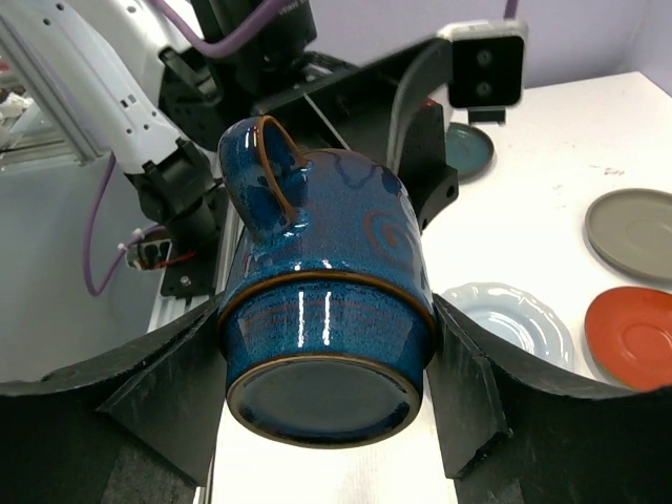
1. Need to know the nearer one: the spot at x=264, y=276 or the spot at x=126, y=82.
the spot at x=264, y=276
2. In this picture, how far from the camera is the spot at x=528, y=278? No need to be exact. Spell it out.
forty-seven centimetres
3. How far away from the viewer does the spot at x=162, y=58 sit? No need to be exact. Spell it out.
twenty-nine centimetres
4. Of the two, the spot at x=624, y=366 and the spot at x=527, y=266, which one is farther back?
the spot at x=527, y=266
5. Give an estimate of the distance between the spot at x=624, y=366 and the spot at x=527, y=266. No need to be exact. Spell it out.
fourteen centimetres
6. What's the camera depth reading for the spot at x=279, y=48? No need to be exact. Spell it out.
twenty-four centimetres
7. I need the actual distance from the spot at x=162, y=58 to the spot at x=528, y=278, not the on-screen one. No need to be exact. Spell it out.
forty-two centimetres
8. Measure the spot at x=126, y=82 to the spot at x=264, y=276, straight line. No need to be exact. Spell it out.
forty centimetres
